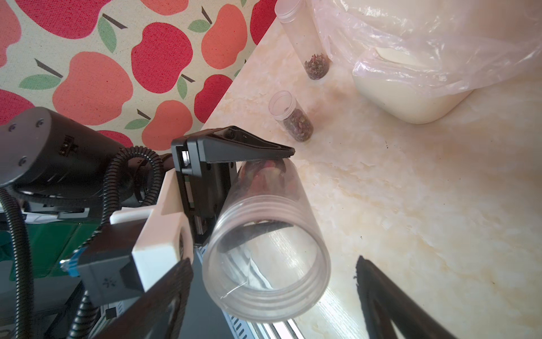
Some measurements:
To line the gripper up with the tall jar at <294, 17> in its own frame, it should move 1.4 in to the right and 6.1 in up.
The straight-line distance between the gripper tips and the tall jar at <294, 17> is 15.2 in.
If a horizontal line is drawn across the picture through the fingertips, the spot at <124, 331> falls below it.
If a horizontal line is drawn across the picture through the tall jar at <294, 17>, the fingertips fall below it.
